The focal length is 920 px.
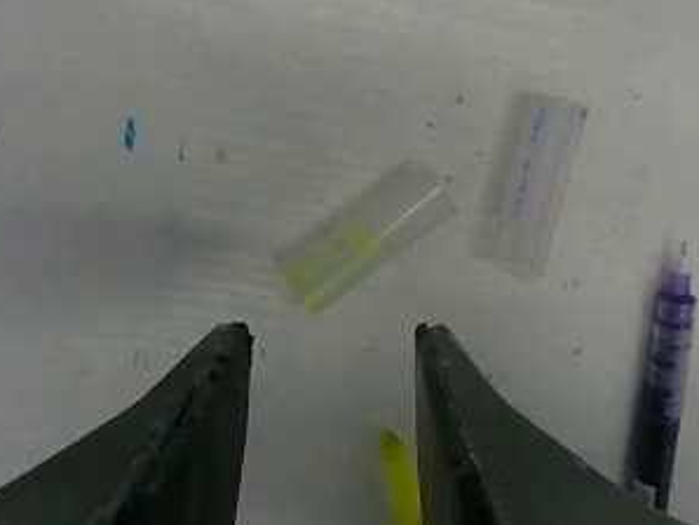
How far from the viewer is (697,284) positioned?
9.11 inches

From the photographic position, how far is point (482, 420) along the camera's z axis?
10.2 centimetres

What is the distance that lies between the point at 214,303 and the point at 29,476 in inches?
4.16

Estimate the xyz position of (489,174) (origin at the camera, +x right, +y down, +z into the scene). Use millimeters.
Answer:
(31, -20, 203)

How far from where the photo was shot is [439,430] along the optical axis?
0.10 meters

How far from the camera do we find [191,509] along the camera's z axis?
9.6 cm

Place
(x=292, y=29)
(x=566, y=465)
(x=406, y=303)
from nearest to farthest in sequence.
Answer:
1. (x=566, y=465)
2. (x=292, y=29)
3. (x=406, y=303)

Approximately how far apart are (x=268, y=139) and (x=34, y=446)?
3.13 inches

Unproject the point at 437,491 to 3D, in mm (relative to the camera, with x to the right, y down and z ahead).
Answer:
(10, 25, 103)

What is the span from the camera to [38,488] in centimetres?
8.7

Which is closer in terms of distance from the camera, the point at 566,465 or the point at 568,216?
the point at 566,465

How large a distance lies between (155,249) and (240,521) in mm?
69

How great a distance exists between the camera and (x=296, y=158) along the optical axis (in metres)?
0.19

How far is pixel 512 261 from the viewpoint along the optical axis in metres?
0.21

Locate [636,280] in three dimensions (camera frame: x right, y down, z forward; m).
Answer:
(0.071, 0.004, 0.225)

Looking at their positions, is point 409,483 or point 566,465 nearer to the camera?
point 566,465

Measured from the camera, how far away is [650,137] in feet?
0.70

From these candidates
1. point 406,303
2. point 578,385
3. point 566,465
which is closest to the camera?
point 566,465

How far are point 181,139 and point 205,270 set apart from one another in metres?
0.03

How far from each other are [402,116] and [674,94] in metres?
0.07

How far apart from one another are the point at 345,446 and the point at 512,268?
5.6cm

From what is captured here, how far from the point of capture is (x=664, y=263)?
0.23 metres

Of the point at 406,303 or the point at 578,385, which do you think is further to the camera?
the point at 578,385
